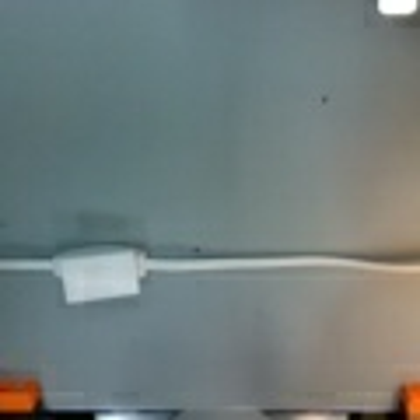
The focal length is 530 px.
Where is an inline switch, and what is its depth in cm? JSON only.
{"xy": [96, 274], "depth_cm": 32.5}
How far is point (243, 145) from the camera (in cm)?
32.1
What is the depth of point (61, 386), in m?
0.389
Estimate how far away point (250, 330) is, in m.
0.369
